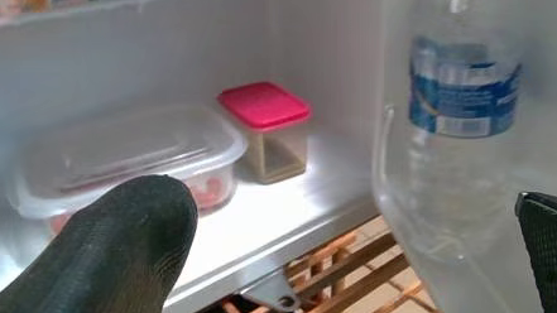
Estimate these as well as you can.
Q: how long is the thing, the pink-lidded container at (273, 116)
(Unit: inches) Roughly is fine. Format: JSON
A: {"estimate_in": 4}
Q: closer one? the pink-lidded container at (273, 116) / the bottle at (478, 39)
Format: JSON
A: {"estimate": "bottle"}
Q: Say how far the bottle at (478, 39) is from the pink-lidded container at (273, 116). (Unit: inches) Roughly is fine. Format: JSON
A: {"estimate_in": 8}
